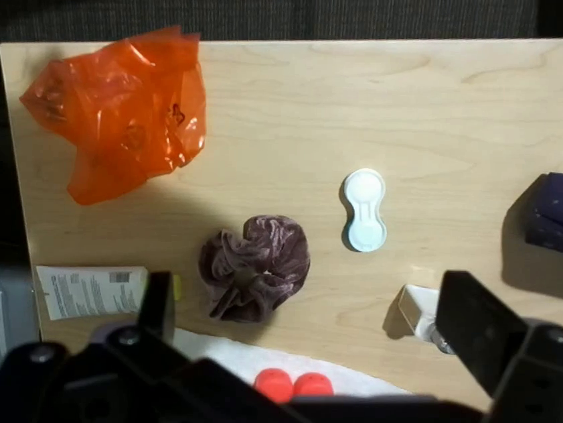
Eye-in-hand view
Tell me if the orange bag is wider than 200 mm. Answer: No
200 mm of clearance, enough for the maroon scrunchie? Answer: Yes
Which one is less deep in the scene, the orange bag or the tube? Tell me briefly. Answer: The orange bag is closer to the camera.
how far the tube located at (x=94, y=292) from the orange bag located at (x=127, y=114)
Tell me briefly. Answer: Roughly 155 mm.
